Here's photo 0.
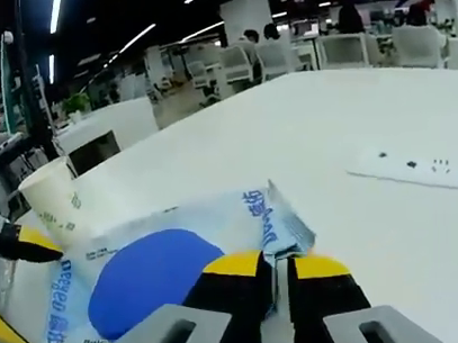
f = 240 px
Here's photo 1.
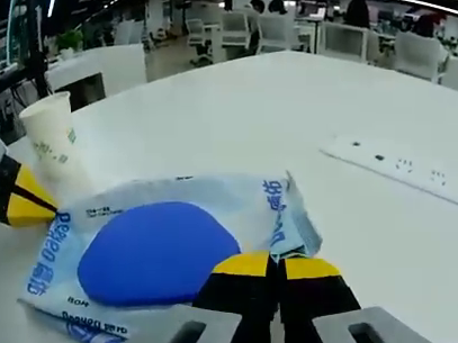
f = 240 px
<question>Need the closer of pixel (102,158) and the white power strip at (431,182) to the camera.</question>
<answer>The white power strip at (431,182)</answer>
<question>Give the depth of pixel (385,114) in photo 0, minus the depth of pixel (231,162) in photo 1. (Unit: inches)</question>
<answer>1.9 in</answer>
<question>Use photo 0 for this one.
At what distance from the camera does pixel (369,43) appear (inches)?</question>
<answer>66.6 in</answer>
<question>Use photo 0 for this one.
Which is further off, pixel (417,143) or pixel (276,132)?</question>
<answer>Pixel (276,132)</answer>
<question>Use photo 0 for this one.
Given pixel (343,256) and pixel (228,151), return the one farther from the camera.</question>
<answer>Pixel (228,151)</answer>
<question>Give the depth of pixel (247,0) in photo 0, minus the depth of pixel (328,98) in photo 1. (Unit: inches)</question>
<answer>138.2 in</answer>
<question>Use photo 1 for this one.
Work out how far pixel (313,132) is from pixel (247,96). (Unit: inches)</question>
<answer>6.5 in</answer>
